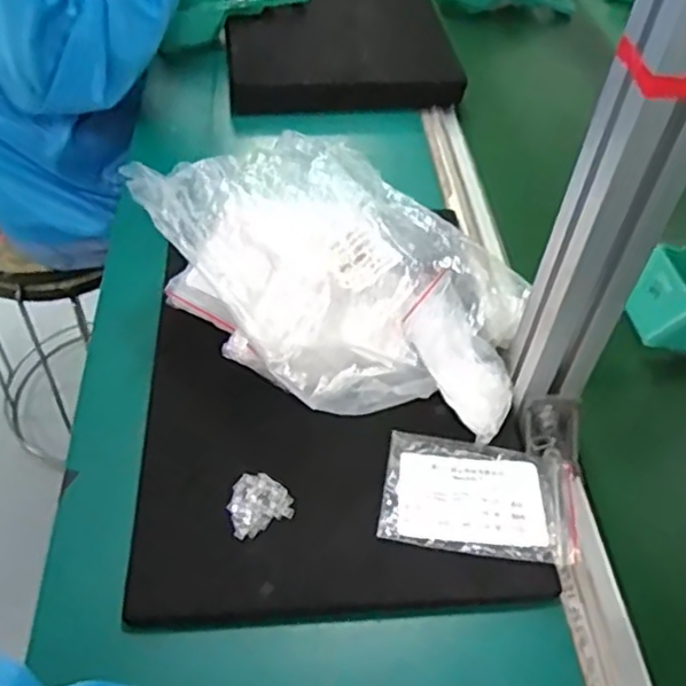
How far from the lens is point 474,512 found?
0.44 meters

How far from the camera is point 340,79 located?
0.76m

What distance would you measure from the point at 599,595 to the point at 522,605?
0.05 metres

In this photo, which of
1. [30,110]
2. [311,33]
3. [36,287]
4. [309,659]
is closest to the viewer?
[309,659]

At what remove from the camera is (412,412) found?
1.607ft

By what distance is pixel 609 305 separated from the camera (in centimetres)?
42.1

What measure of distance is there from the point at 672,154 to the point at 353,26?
58.1 cm

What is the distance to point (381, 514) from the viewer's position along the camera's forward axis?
43.8 centimetres

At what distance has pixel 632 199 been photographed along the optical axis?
0.36 metres

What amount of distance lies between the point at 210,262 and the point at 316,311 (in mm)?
84

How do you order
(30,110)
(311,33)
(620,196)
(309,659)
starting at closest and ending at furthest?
(620,196)
(309,659)
(30,110)
(311,33)

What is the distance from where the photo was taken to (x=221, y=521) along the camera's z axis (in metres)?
0.43

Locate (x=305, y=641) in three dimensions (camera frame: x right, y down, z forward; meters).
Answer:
(-0.021, 0.166, 0.399)

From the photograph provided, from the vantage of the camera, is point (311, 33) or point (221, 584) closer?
point (221, 584)

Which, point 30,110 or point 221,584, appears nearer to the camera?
point 221,584

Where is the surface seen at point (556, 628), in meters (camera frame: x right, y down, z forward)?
(0.122, 0.163, 0.409)

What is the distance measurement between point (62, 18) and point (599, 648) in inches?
26.19

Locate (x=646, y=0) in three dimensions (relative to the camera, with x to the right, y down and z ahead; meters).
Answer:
(0.132, -0.149, 0.313)

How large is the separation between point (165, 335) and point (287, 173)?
0.16m

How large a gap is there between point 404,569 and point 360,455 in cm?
7.9

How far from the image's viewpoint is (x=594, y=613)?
0.42 metres

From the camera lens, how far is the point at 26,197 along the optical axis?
2.950 ft

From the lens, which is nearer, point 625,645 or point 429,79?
point 625,645
